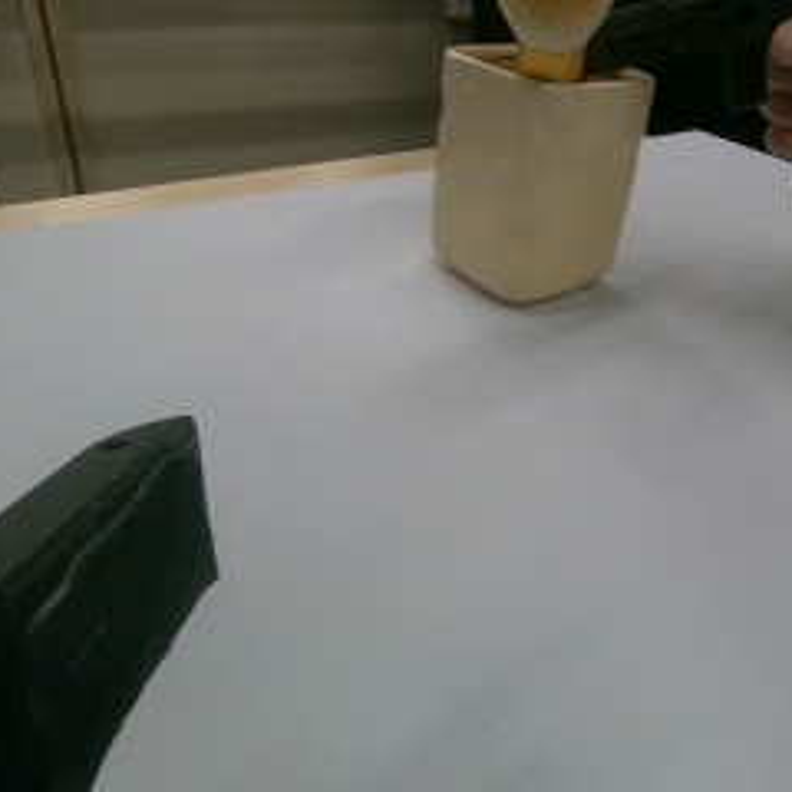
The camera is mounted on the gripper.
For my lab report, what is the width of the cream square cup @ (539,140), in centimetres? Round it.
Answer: 10 cm
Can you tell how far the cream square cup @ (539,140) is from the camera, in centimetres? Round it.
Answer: 31 cm
